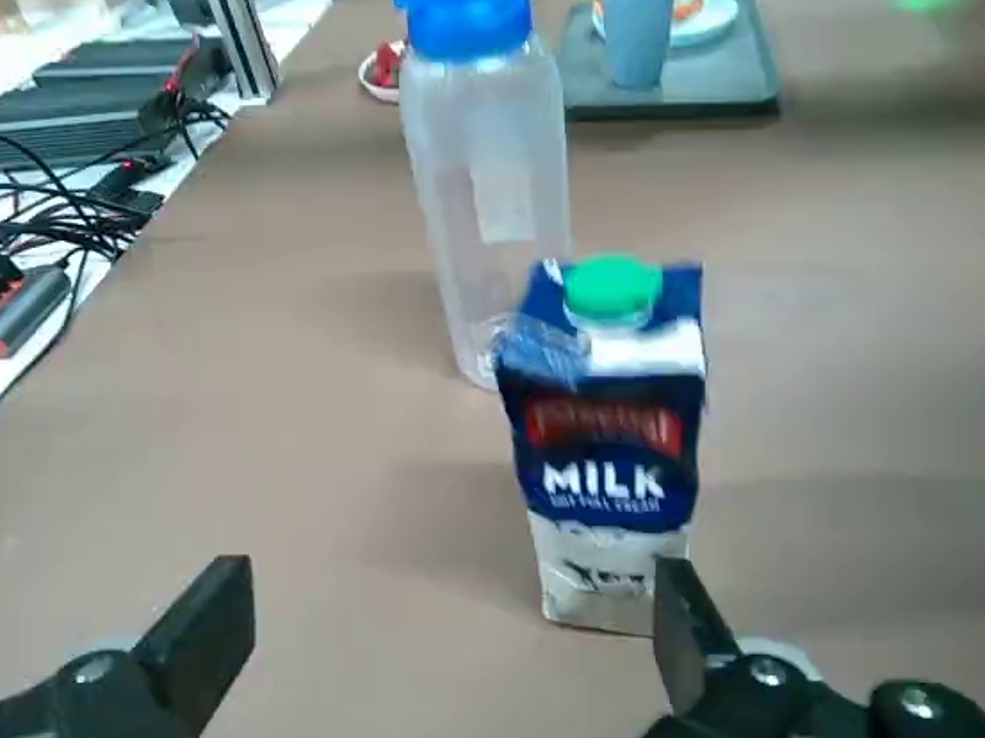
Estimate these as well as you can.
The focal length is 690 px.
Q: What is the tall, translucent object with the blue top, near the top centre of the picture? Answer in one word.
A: Bottle
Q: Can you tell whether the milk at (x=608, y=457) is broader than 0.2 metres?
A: No.
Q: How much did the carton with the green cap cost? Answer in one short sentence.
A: I can't tell its price from the photo.
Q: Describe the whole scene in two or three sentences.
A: A blue and white milk carton with a green cap stands on a brown tabletop between two dark gripper fingers, with a clear container with a blue top behind it. Further back are a small white bowl with something red in it and a dark tray holding a blue-grey cup and a plate. At the left, black electronic equipment and a tangle of cables sit on a white surface.
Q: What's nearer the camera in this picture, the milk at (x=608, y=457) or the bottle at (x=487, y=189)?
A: The milk.
